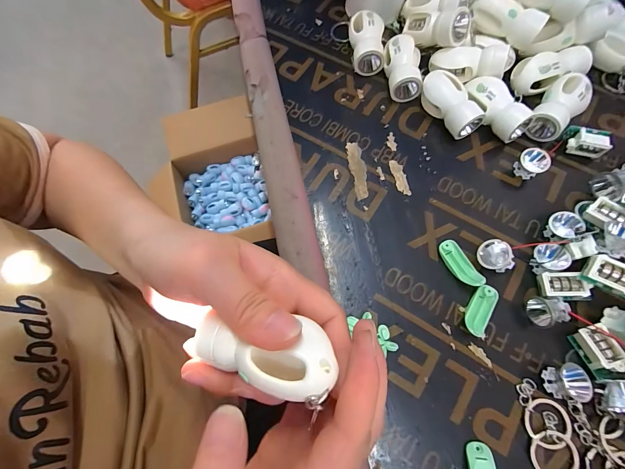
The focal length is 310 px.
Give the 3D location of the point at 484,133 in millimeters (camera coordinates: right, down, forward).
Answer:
(160, -94, 289)

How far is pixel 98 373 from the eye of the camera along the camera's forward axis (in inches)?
9.73

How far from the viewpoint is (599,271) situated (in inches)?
8.20

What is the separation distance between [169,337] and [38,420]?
102 millimetres

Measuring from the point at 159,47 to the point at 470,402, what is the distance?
66.53 inches

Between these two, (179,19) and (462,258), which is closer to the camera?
(462,258)

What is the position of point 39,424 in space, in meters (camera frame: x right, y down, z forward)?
(-0.174, 0.121, 0.198)

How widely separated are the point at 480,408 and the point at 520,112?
236 mm

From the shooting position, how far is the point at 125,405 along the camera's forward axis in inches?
9.82

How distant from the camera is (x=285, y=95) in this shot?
316 millimetres

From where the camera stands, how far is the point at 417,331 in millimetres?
234

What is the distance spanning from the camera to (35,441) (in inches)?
7.72

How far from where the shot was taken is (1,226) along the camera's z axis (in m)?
0.211

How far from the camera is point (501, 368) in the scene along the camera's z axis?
0.223 metres

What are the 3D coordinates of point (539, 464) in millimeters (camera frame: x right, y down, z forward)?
(147, 149, 201)

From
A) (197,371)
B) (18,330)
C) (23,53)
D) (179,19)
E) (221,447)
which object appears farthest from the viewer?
(23,53)

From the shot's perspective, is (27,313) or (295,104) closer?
(27,313)

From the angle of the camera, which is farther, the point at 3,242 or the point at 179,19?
the point at 179,19

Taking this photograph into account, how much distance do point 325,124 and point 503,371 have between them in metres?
0.253

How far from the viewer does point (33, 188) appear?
0.256 m

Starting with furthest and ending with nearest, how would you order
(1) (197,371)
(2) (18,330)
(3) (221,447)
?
(2) (18,330) → (1) (197,371) → (3) (221,447)

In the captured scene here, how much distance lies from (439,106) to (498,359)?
215 mm

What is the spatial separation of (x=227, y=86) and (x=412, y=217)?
130.0cm
